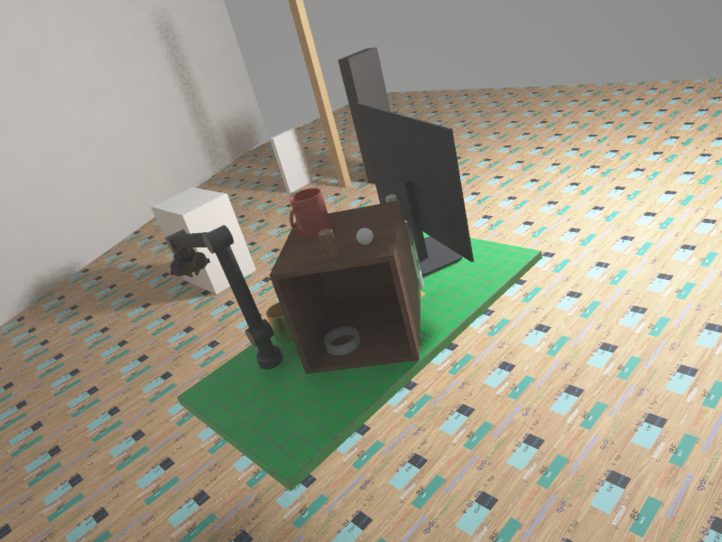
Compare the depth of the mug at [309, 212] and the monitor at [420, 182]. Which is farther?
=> the monitor
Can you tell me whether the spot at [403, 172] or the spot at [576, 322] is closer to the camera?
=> the spot at [403, 172]
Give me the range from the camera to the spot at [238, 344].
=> 2.88 meters
